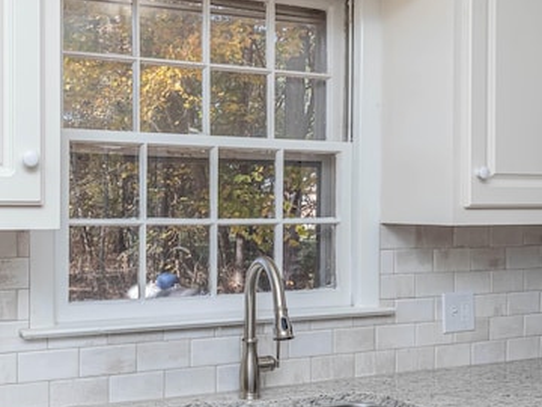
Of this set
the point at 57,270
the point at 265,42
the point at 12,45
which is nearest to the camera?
the point at 12,45

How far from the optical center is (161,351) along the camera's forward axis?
6.32 feet

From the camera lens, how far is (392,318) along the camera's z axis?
2.28 metres

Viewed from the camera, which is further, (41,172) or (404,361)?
(404,361)

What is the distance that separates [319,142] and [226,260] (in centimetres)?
43

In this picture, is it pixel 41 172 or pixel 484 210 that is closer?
pixel 41 172

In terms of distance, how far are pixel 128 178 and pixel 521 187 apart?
101 cm

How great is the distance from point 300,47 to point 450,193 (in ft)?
1.95

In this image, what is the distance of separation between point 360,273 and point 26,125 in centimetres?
113

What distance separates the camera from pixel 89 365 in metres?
1.83

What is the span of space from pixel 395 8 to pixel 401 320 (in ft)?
2.87

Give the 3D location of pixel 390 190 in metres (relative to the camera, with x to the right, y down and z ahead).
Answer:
(0.33, -0.03, 2.24)

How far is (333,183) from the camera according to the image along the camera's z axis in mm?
2278

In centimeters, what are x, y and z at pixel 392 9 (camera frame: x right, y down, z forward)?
(33, -53, 223)

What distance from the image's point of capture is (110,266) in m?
1.94

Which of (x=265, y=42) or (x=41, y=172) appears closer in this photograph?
(x=41, y=172)

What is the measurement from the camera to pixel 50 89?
58.2 inches

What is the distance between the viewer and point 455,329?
7.85 ft

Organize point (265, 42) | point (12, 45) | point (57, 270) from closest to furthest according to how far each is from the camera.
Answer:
point (12, 45) → point (57, 270) → point (265, 42)

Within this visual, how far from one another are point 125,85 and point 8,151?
1.91 feet

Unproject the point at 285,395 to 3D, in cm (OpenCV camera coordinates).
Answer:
(4, 48, 198)

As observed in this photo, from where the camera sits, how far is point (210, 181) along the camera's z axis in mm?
2067

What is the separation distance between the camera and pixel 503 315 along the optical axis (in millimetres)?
2491
